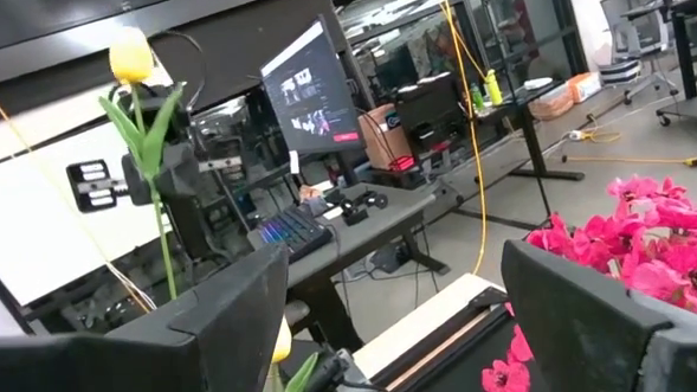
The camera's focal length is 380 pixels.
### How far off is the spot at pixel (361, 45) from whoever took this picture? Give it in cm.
roughly 370.3cm

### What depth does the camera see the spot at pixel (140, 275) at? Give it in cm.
roughly 294.7cm

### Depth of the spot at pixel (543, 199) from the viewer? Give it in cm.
roughly 270.9cm

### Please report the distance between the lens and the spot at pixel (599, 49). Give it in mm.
roughly 4340mm

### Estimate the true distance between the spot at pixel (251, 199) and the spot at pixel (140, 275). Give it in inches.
roughly 43.1in

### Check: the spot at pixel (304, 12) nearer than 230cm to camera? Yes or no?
no

